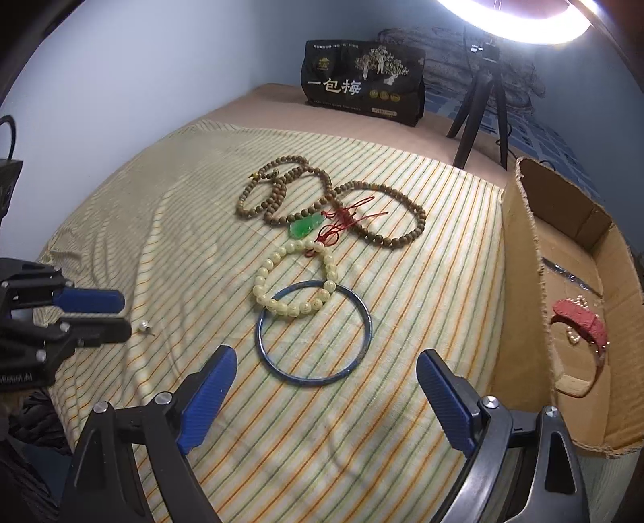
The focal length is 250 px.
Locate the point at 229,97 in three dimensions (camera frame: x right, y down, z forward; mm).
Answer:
(-244, -468, 473)

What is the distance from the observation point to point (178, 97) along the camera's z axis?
0.364m

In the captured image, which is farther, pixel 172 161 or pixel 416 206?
pixel 172 161

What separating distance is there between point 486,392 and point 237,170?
322mm

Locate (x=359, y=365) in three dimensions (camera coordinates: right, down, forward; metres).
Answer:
(0.020, 0.050, 0.137)

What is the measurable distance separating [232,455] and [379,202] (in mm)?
227

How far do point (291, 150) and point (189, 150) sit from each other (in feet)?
0.595

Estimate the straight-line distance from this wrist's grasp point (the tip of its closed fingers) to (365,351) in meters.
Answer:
0.026

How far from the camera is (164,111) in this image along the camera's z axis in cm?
35.9

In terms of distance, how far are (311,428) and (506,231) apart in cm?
22.7

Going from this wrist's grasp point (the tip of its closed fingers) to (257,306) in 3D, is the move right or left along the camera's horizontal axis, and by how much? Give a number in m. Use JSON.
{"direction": "left", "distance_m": 0.046}

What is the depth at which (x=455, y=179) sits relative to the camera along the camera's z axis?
244mm

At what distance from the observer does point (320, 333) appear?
149mm

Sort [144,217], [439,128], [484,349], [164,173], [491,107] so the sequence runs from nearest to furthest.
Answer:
[484,349]
[144,217]
[164,173]
[439,128]
[491,107]

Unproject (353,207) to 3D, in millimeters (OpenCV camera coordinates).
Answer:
(26, -64, 211)

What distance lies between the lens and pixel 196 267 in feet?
0.599

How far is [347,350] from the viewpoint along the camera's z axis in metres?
0.142

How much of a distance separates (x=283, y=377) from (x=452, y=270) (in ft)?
0.463

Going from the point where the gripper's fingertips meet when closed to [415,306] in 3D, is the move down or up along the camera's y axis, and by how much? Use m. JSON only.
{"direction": "up", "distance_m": 0.019}

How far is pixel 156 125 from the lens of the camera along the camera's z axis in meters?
0.363

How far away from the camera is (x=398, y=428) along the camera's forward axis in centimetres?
11.4

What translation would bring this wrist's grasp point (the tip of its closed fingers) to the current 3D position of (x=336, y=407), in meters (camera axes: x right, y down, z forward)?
(0.006, 0.034, -0.006)

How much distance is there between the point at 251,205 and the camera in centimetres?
22.3

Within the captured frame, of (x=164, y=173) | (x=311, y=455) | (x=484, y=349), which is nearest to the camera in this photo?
(x=311, y=455)

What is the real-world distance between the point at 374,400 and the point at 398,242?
116mm

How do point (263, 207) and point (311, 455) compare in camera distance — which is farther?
point (263, 207)
